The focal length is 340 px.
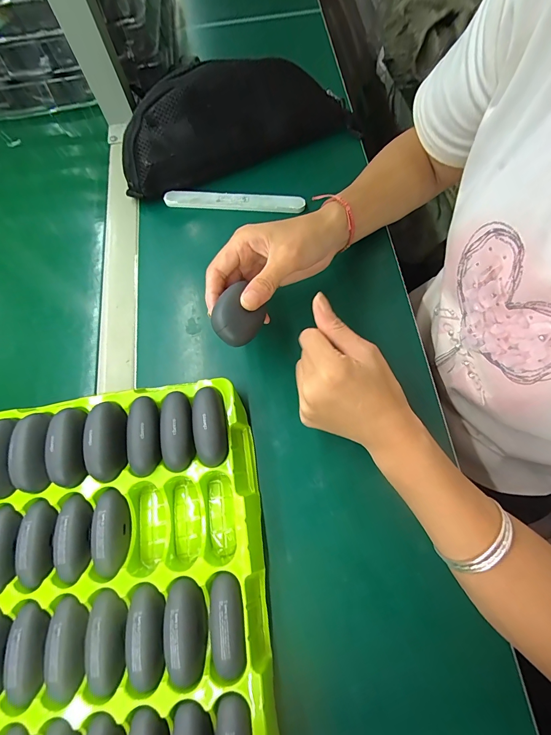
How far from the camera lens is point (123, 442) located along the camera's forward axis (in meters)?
0.30

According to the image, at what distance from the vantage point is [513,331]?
0.856 feet

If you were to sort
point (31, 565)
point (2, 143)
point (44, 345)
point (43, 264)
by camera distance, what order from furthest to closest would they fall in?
point (44, 345)
point (43, 264)
point (2, 143)
point (31, 565)

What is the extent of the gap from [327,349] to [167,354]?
0.19 meters

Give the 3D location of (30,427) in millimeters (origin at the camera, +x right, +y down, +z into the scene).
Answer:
(-214, 53, 294)

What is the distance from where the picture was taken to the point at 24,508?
0.958ft

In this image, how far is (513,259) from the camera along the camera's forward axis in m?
0.25

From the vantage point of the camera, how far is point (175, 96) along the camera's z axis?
0.37 m

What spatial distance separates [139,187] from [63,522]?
36.8cm

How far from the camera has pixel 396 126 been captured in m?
1.18

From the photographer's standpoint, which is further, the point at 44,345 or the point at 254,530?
the point at 44,345

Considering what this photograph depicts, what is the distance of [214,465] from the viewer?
11.45 inches

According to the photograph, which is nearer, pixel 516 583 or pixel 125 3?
pixel 516 583

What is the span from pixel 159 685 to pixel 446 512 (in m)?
0.24

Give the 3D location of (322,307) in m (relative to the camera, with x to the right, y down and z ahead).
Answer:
(0.038, -0.049, 0.273)

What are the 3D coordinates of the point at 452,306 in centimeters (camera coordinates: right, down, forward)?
(17.2, -5.9, 32.8)

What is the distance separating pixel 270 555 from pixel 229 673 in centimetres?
8.0

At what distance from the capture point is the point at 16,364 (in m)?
0.92

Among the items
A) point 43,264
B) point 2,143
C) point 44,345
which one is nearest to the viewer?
point 2,143

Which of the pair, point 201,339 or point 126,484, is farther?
point 201,339

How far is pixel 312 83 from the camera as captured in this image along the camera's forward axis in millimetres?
417

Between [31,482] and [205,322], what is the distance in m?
0.21

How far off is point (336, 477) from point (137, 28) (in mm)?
615
